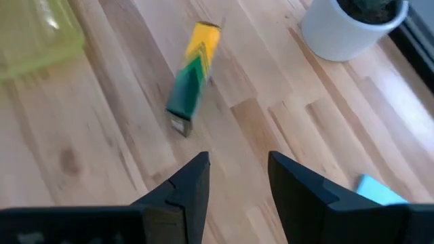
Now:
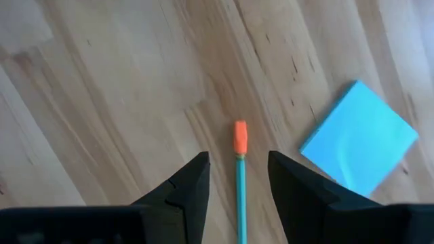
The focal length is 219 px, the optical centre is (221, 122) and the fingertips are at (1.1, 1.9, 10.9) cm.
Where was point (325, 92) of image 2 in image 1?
[347, 183]
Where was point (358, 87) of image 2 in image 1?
[367, 179]
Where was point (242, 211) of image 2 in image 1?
out of view
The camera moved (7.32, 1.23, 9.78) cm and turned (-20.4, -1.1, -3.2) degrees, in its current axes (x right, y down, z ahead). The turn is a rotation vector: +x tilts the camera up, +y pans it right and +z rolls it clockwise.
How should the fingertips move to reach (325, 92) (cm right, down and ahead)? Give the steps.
In image 1: (347, 183)
Lens distortion: small
Without the rotation = (347, 183) rotated by (20.4, 1.1, 3.2) degrees = (346, 111)
Shift in x = 346 - 325 = 21 px
Pixels from centre = 346 - 221 = 125 px
Depth = (focal length * move right - pixels from centre * move ahead) / shift = (219 * 7.32 - 125 * 9.78) / 21 = (1603.08 - 1222.5) / 21 = 380.58 / 21 = 18.1 cm
Right of the camera = (x - centre x) * depth / focal length = (325 - 221) * 18.1 / 219 = 8.6 cm
Down from the camera = (y - centre y) * depth / focal length = (92 - 122) * 18.1 / 219 = -2.5 cm
Offset = (right, down, depth) - fingertips = (8.6, -2.5, 18.1) - (1.1, 1.9, 10.9) = (7.5, -4.4, 7.2) cm
Is that point where the fingertips would close? no
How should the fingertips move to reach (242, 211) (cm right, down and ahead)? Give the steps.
In image 1: out of view, so can't triangulate
Estimated depth ≈ 18.9 cm
Right of the camera = (x - centre x) * depth / focal length = (242 - 221) * 18.9 / 219 = 1.8 cm
Down from the camera = (y - centre y) * depth / focal length = (211 - 122) * 18.9 / 219 = 7.7 cm
Offset = (right, down, depth) - fingertips = (1.8, 7.7, 18.9) - (1.1, 1.9, 10.9) = (0.7, 5.8, 8.0) cm
Is that point where the fingertips would close? no
